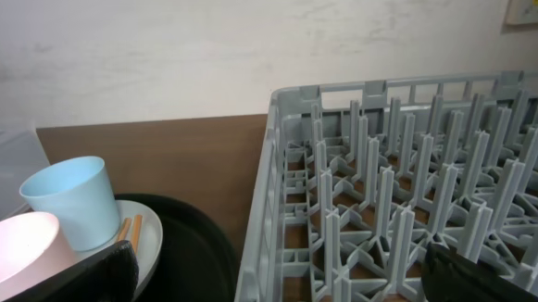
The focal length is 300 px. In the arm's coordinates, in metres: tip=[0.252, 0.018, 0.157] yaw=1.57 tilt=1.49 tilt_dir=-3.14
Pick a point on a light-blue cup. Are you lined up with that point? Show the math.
Light-blue cup: pixel (80, 205)
Going straight down, the gripper lands: below the image
Gap right in the image ≈ -0.204 m
Gap up in the image ≈ 0.159 m
Image right, in the arm's axes = (cos(yaw), sin(yaw)) = (cos(1.57), sin(1.57)) = (0.001, 1.000)
Image up, in the arm's axes = (-sin(yaw), cos(yaw)) = (-1.000, 0.001)
Move = gap right × image right + gap up × image up = -0.204 × (0.001, 1.000) + 0.159 × (-1.000, 0.001) = (-0.159, -0.204) m
Goal = tip + move = (0.252, 0.018) + (-0.159, -0.204) = (0.093, -0.186) m
Length of the move = √((-0.159)² + (-0.204)²) = 0.259 m
Lined up (within 0.02 m)? 0.259 ≥ 0.02, so no
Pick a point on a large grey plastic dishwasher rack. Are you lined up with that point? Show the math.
Large grey plastic dishwasher rack: pixel (380, 197)
Going straight down, the gripper lands: below the image
Gap right in the image ≈ 0.082 m
Gap up in the image ≈ 0.151 m
Image right, in the arm's axes = (cos(yaw), sin(yaw)) = (cos(1.57), sin(1.57)) = (0.001, 1.000)
Image up, in the arm's axes = (-sin(yaw), cos(yaw)) = (-1.000, 0.001)
Move = gap right × image right + gap up × image up = 0.082 × (0.001, 1.000) + 0.151 × (-1.000, 0.001) = (-0.151, 0.082) m
Goal = tip + move = (0.252, 0.018) + (-0.151, 0.082) = (0.101, 0.100) m
Length of the move = √((-0.151)² + 0.082²) = 0.172 m
Lined up (within 0.02 m)? 0.172 ≥ 0.02, so no
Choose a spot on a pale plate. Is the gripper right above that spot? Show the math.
Pale plate: pixel (131, 208)
Going straight down, the gripper lands: below the image
Gap right in the image ≈ -0.191 m
Gap up in the image ≈ 0.208 m
Image right, in the arm's axes = (cos(yaw), sin(yaw)) = (cos(1.57), sin(1.57)) = (0.001, 1.000)
Image up, in the arm's axes = (-sin(yaw), cos(yaw)) = (-1.000, 0.001)
Move = gap right × image right + gap up × image up = -0.191 × (0.001, 1.000) + 0.208 × (-1.000, 0.001) = (-0.208, -0.191) m
Goal = tip + move = (0.252, 0.018) + (-0.208, -0.191) = (0.044, -0.173) m
Length of the move = √((-0.208)² + (-0.191)²) = 0.282 m
Lined up (within 0.02 m)? 0.282 ≥ 0.02, so no
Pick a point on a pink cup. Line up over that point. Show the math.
Pink cup: pixel (46, 255)
Going straight down, the gripper lands: below the image
Gap right in the image ≈ -0.183 m
Gap up in the image ≈ 0.088 m
Image right, in the arm's axes = (cos(yaw), sin(yaw)) = (cos(1.57), sin(1.57)) = (0.001, 1.000)
Image up, in the arm's axes = (-sin(yaw), cos(yaw)) = (-1.000, 0.001)
Move = gap right × image right + gap up × image up = -0.183 × (0.001, 1.000) + 0.088 × (-1.000, 0.001) = (-0.088, -0.183) m
Goal = tip + move = (0.252, 0.018) + (-0.088, -0.183) = (0.164, -0.165) m
Length of the move = √((-0.088)² + (-0.183)²) = 0.203 m
Lined up already (within 0.02 m)? 0.203 ≥ 0.02, so no
